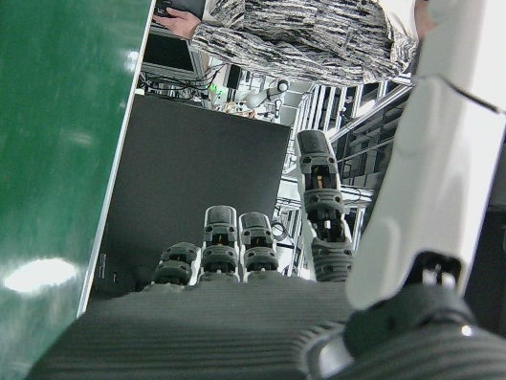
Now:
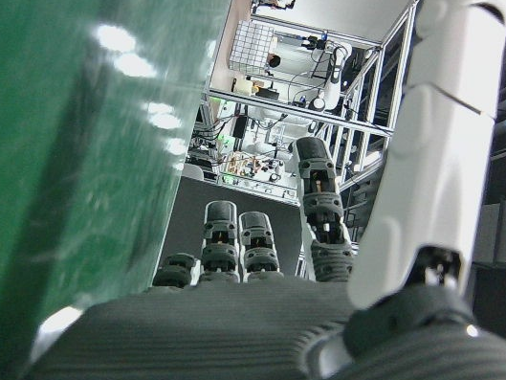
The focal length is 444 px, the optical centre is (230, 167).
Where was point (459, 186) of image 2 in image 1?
moved
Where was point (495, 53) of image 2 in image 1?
moved
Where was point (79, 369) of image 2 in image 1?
on the gripper
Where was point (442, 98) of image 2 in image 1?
moved
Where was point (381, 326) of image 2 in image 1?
on the gripper
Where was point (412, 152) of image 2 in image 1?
moved
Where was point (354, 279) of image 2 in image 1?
on the gripper
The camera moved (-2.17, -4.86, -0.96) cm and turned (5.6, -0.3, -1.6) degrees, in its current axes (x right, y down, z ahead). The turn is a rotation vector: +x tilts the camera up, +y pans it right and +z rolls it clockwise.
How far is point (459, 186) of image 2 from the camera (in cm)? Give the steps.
Match in image 1: it moved, so can't triangulate
Estimated depth ≈ 6.9 cm
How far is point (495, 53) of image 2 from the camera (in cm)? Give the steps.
Match in image 1: it moved, so can't triangulate
Estimated depth ≈ 7.2 cm
